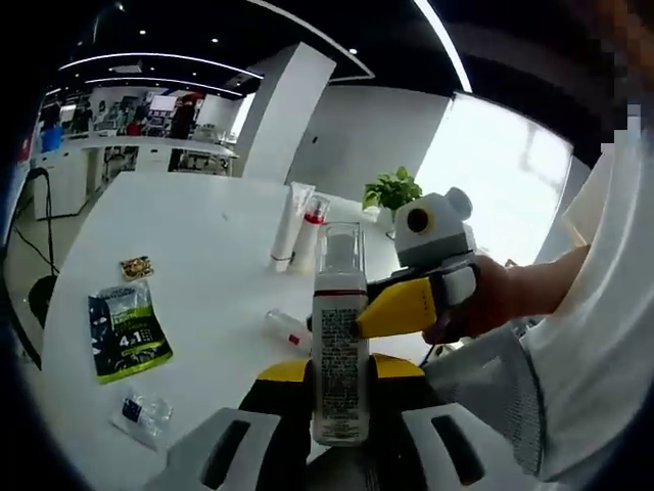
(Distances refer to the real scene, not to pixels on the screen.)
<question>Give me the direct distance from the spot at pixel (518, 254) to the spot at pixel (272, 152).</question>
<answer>3.3 m</answer>
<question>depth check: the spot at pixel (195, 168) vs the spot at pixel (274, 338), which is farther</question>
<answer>the spot at pixel (195, 168)</answer>
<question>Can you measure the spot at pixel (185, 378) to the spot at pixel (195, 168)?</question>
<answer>4.0 m</answer>
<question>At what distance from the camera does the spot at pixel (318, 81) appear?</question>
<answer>2.2 m</answer>
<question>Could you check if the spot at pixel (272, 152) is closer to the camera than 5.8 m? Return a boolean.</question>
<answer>true</answer>
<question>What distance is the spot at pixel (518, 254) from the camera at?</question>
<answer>1.8 m</answer>
